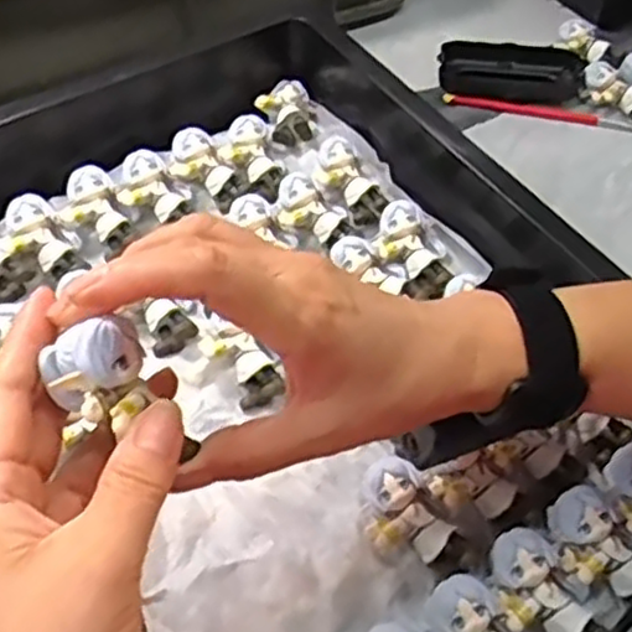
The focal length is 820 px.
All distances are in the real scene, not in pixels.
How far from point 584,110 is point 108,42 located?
36.7 centimetres

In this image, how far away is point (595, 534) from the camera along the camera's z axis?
1.222ft

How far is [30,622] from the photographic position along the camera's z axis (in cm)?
22.1

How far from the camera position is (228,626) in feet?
1.202

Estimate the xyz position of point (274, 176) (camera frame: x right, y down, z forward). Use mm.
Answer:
(-27, -91, 529)

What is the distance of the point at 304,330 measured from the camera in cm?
27.8

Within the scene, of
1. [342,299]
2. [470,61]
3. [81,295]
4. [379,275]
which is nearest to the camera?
[81,295]

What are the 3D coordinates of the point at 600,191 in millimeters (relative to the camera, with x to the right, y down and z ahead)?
(199, -87, 556)

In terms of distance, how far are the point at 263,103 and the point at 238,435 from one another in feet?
1.074

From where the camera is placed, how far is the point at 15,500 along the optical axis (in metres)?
0.242

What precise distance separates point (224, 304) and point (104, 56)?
0.428m

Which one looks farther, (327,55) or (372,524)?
(327,55)

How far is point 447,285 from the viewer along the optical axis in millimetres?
464

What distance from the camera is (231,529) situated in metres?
0.396

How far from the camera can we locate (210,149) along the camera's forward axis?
0.528 metres

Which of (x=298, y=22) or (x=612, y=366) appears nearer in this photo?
(x=612, y=366)

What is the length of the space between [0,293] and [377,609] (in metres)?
0.278

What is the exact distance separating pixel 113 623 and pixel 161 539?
0.173 metres

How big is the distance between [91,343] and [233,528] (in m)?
0.160

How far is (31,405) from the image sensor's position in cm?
26.7

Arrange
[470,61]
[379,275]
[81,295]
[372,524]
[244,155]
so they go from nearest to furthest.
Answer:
[81,295]
[372,524]
[379,275]
[244,155]
[470,61]

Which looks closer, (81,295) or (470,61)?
(81,295)

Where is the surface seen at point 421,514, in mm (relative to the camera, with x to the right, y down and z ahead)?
(49, 92, 385)
